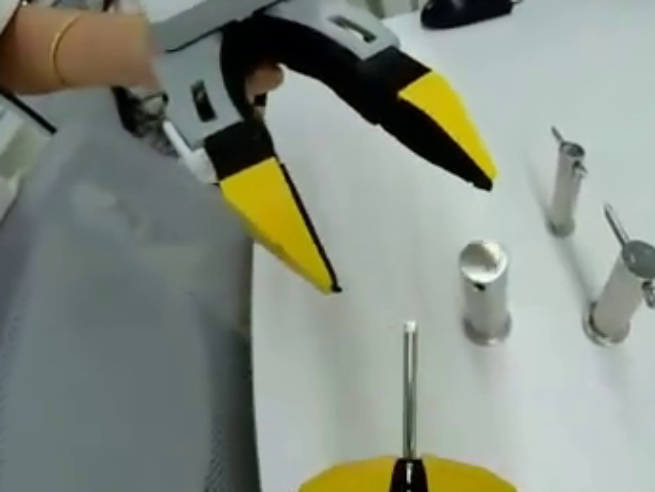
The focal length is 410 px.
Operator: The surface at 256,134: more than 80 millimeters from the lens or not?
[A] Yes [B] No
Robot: A
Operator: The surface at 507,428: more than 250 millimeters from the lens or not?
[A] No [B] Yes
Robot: A
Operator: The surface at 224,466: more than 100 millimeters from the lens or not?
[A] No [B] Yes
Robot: B
